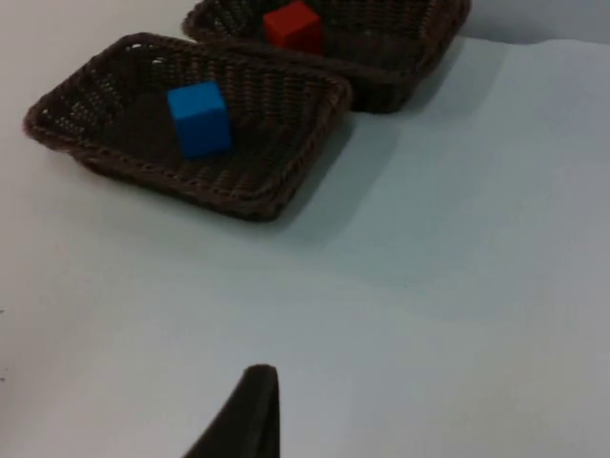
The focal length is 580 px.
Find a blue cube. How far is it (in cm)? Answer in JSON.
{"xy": [197, 107], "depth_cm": 56.0}
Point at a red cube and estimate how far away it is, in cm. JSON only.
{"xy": [293, 28], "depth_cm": 63.7}
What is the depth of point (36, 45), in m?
0.793
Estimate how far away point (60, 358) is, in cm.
46.5
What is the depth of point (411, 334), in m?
0.452
